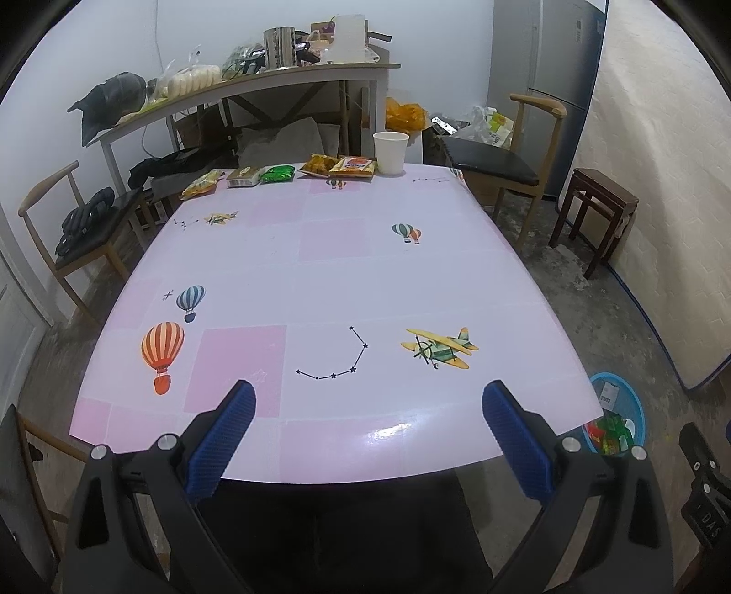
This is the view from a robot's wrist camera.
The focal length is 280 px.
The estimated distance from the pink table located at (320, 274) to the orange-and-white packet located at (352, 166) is 31.7 cm.
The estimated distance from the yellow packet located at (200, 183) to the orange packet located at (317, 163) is 25.8 cm.
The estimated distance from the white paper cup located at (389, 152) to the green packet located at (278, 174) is 22.3 cm.
